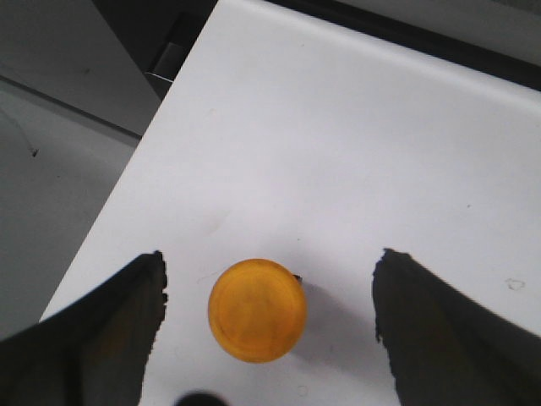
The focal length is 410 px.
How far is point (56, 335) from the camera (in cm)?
7.3
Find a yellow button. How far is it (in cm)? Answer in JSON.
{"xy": [256, 302], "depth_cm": 16.2}
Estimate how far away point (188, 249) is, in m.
0.25
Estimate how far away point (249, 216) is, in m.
0.25
